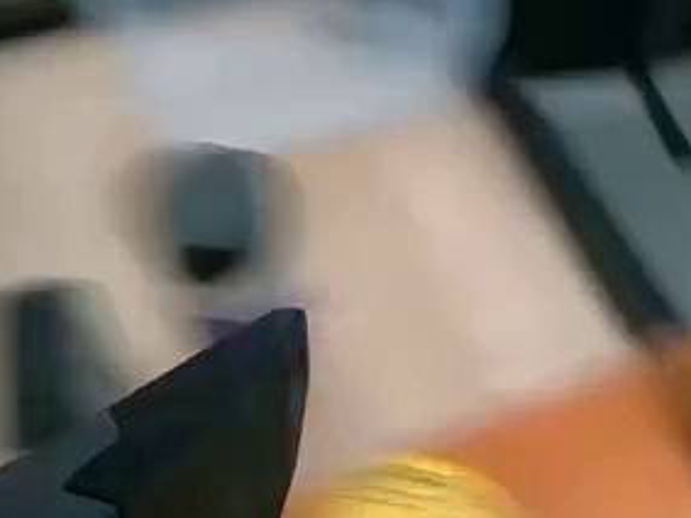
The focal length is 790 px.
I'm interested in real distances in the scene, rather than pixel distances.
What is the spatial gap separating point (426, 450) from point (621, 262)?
0.12 m

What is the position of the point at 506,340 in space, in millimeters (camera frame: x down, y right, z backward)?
(36, 72, -348)

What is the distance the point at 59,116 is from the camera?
442mm

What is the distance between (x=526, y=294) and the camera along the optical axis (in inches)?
14.18

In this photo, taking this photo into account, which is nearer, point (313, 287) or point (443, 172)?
point (313, 287)

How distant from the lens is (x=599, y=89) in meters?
1.60

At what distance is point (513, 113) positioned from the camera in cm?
40.8

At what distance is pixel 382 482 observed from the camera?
205 mm

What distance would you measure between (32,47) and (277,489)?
1.445ft

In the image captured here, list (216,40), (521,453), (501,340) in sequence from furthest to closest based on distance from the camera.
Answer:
1. (216,40)
2. (501,340)
3. (521,453)

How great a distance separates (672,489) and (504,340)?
92mm

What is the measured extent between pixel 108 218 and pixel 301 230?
9.4cm

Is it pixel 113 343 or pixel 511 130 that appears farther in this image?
pixel 511 130

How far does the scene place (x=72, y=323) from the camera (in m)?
0.27

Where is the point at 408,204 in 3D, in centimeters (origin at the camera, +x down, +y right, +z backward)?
(-2.8, 3.3, -39.5)

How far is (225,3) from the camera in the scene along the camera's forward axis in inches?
19.00

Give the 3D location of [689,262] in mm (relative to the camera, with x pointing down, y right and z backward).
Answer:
(8, 612, -1340)

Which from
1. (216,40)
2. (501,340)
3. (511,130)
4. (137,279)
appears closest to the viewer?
(501,340)

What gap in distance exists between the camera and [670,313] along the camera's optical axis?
0.33 metres

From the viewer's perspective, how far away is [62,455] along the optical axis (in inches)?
2.78

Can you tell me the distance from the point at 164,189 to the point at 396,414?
0.14 m

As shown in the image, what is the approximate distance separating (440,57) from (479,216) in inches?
4.36
